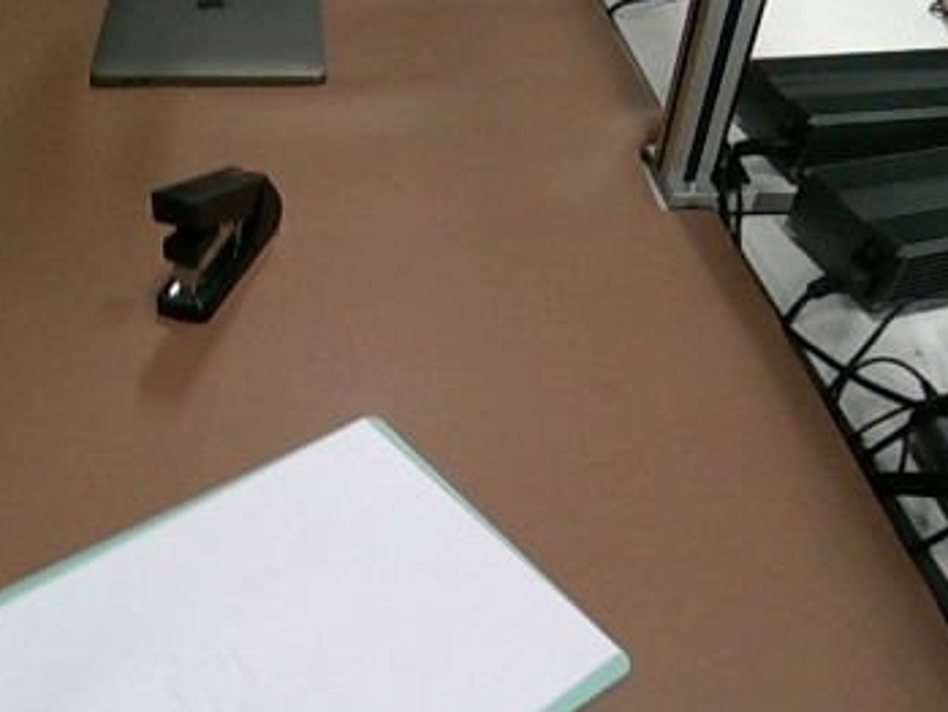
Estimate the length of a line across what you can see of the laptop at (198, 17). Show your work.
True size ≈ 21.2 cm
Endpoints: (104, 17), (321, 17)
Apparent size = 321 - 104 = 217 px
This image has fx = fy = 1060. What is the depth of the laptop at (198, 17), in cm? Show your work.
Depth = focal length * true size / apparent size = 1060 * 21.2 / 217 = 103.6 cm
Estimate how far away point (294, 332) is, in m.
0.700
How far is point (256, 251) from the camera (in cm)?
76.2
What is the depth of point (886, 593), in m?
0.567
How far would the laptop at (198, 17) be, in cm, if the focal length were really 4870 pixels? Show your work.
Depth = focal length * true size / apparent size = 4870 * 21.2 / 217 = 475.8 cm
